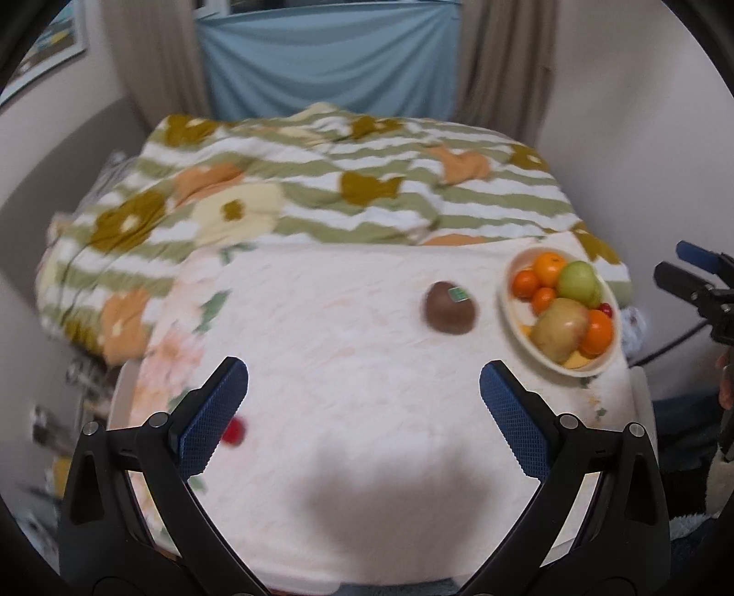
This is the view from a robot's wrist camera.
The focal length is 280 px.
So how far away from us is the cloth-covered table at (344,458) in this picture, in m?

0.228 m

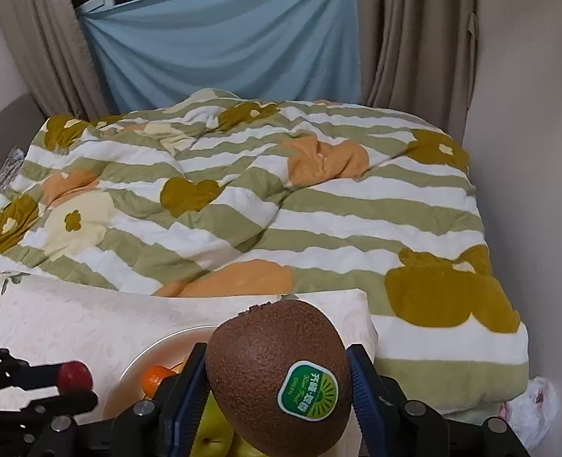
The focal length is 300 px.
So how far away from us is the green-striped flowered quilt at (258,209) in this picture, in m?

0.620 m

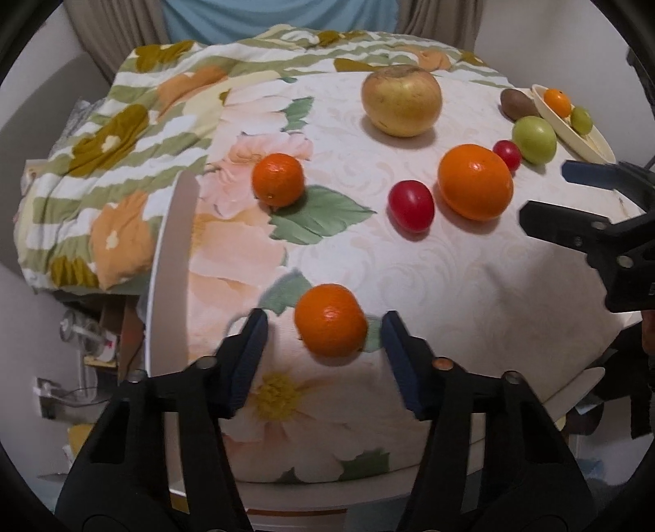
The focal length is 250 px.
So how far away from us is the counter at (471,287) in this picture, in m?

0.141 m

